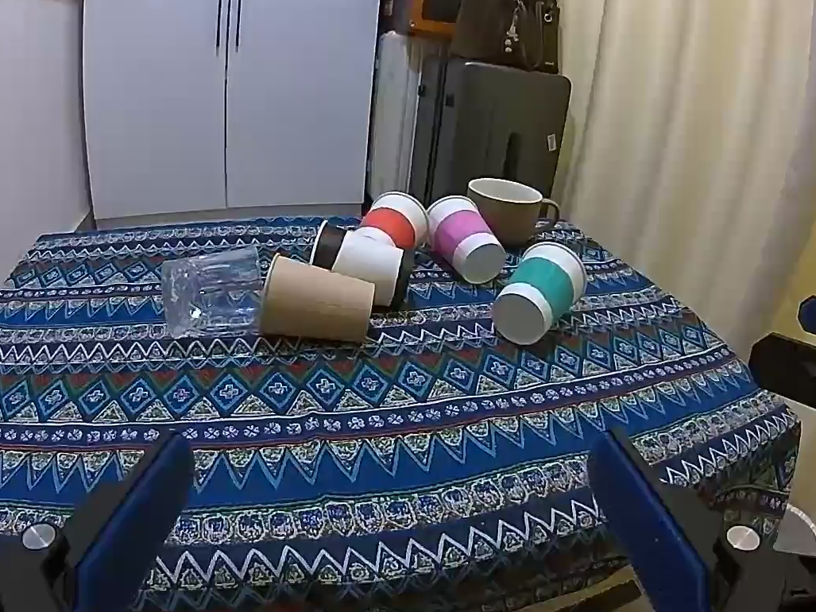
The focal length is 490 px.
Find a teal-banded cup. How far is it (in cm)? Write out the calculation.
Pixel: (541, 292)
Edges: (511, 274), (564, 314)
Apparent size = √((564 - 511)² + (314 - 274)²) = 66 px
True size ≈ 6.1 cm
Distance from the camera = focal length × true size / apparent size = 490 × 6.1 / 66 = 45.3 cm
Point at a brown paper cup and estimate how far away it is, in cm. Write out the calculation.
Pixel: (319, 307)
Edges: (262, 293), (369, 321)
Apparent size = √((369 - 262)² + (321 - 293)²) = 111 px
True size ≈ 8.7 cm
Distance from the camera = focal length × true size / apparent size = 490 × 8.7 / 111 = 38.4 cm
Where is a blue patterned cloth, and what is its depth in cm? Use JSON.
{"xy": [313, 419], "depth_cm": 32.8}
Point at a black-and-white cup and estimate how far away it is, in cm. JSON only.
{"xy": [366, 261], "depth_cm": 43.6}
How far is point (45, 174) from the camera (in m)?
1.098
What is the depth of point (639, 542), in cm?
8.1
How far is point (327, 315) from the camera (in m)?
0.386
